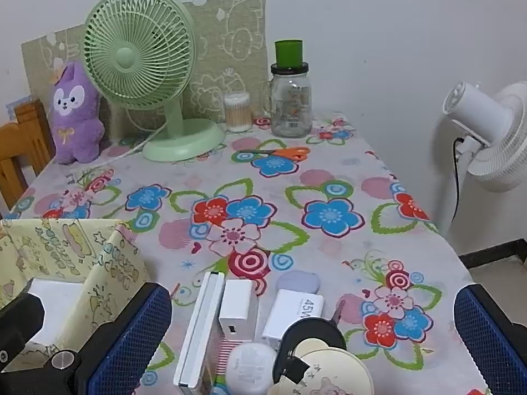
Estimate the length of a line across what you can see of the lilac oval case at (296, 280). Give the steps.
Actual size ≈ 4.2 cm
Opposite edges: (279, 279), (319, 283)
Size in the image = √((319 - 279)² + (283 - 279)²) = 40 px
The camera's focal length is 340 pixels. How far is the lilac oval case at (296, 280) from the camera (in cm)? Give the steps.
Distance = focal length × actual size / size in the image = 340 × 4.2 / 40 = 35.7 cm
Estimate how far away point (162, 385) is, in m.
0.241
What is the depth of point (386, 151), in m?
0.898
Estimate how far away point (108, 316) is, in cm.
23.2
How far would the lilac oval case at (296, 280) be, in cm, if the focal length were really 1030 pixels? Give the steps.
Distance = focal length × actual size / size in the image = 1030 × 4.2 / 40 = 108.2 cm
